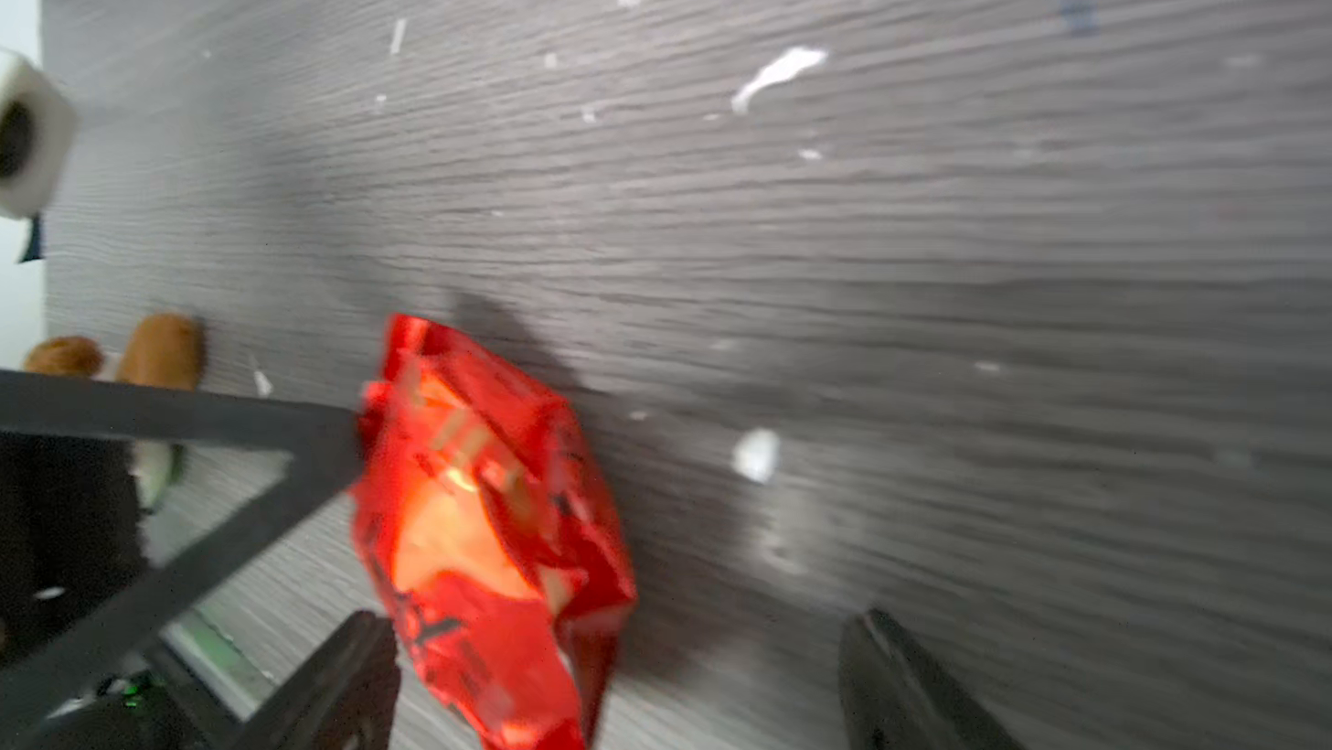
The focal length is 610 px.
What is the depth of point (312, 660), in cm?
8.2
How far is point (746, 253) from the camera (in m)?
0.105
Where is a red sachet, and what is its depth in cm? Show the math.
Location: (488, 522)
Endpoints: (389, 323), (590, 743)
Apparent size = √((590 − 389)² + (743 − 323)²) = 466 px
Real size ≈ 8.5 cm
Distance = focal length × real size / apparent size = 610 × 8.5 / 466 = 11.1 cm
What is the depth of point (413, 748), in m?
0.167
